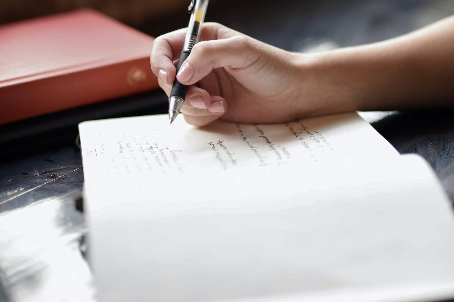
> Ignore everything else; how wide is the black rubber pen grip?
approx. 11 mm
